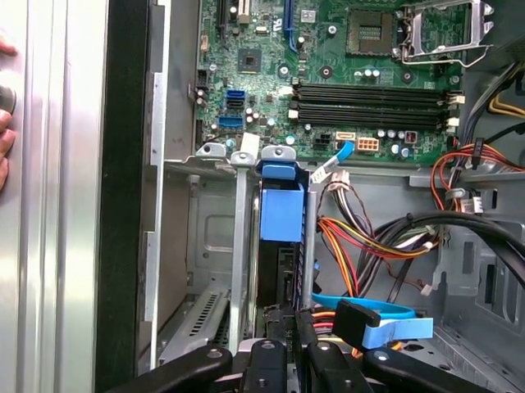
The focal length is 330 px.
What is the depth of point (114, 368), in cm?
15.3
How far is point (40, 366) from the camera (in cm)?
33.4
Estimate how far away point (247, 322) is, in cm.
17.5
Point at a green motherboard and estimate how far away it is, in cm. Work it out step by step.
Location: (320, 53)
Endpoints: (197, 72), (460, 85)
Span in pixels = √((460 − 197)² + (85 − 72)²) = 263 px
Physical span ≈ 24.6 cm
Depth = focal length × physical span ÷ span in pixels = 330 × 24.6 ÷ 263 = 30.9 cm
